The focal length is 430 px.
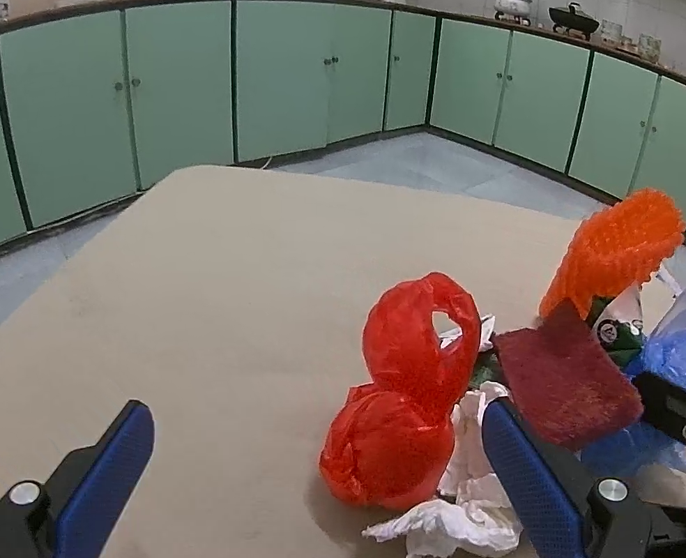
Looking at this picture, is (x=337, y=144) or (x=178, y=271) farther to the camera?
(x=337, y=144)

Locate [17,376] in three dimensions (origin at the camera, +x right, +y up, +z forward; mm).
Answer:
(-188, -57, 191)

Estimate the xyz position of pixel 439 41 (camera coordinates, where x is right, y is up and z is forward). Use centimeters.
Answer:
(57.6, 137.2, 216.4)

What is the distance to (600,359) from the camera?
141 mm

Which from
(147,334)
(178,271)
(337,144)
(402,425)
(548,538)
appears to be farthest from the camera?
(337,144)

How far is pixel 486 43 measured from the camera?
1.975 m

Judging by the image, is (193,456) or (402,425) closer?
(402,425)

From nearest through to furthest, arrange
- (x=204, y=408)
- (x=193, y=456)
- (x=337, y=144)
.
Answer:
(x=193, y=456), (x=204, y=408), (x=337, y=144)

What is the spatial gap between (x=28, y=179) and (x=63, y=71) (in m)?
0.368

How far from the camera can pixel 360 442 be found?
147 mm

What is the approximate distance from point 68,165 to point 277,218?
4.007 ft

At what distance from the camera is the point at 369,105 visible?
2.047 metres

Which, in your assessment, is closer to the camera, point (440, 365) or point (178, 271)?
point (440, 365)

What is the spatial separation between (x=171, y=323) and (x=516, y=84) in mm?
2261

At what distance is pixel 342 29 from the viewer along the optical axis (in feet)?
5.567

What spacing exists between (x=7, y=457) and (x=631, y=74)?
7.500 feet

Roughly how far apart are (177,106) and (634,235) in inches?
60.28

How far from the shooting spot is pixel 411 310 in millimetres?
144

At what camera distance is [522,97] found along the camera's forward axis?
1.971m

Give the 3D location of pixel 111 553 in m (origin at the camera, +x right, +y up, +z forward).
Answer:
(-0.091, -0.111, 0.127)

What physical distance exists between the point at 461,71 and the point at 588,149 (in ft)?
2.742

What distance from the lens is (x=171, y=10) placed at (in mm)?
1153

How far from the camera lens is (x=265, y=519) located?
15.3cm
